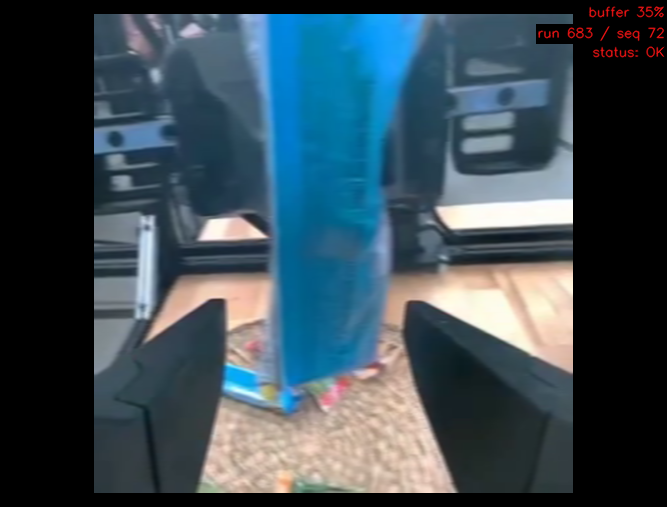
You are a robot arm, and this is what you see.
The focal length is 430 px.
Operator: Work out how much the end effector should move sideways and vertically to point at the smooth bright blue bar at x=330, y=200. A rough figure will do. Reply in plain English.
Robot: For a straight-on approach to the smooth bright blue bar at x=330, y=200, shift the end effector 1 millimetre right and 33 millimetres up.
